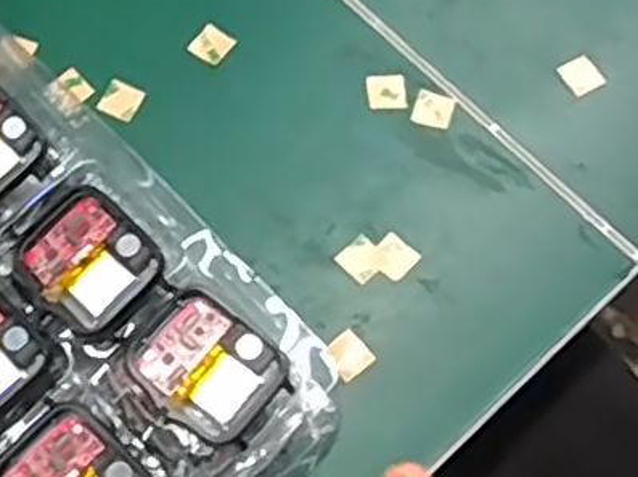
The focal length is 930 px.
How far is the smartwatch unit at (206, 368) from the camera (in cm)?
28.1
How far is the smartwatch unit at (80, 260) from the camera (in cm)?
29.0
